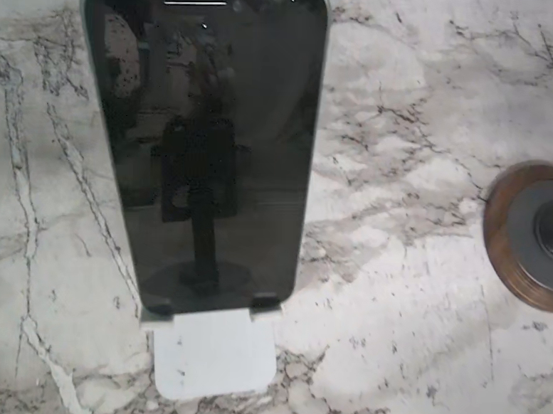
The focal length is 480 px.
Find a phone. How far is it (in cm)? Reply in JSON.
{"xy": [206, 40], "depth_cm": 13.9}
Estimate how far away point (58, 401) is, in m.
0.248
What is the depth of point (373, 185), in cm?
30.7
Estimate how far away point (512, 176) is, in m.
0.319
